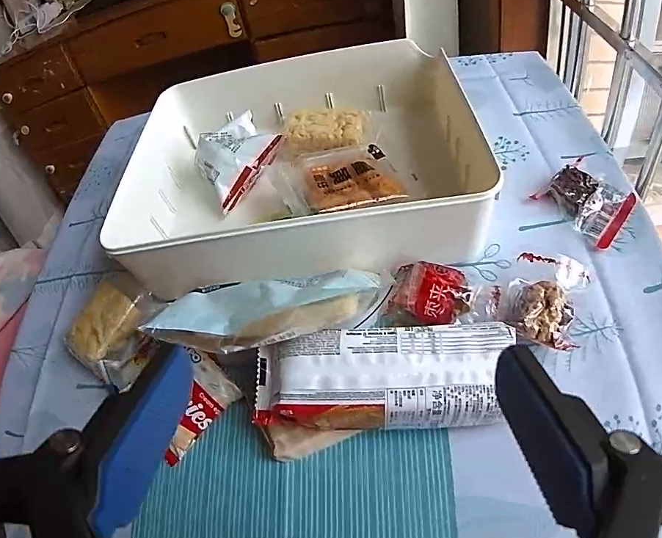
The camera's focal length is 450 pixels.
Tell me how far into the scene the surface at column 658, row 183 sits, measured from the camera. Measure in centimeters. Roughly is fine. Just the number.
107

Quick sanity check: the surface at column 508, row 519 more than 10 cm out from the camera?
Yes

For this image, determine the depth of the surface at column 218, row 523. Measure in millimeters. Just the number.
263

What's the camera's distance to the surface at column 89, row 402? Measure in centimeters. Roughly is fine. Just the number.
34

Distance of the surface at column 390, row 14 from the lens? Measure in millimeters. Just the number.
894

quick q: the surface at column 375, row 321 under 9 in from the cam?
No

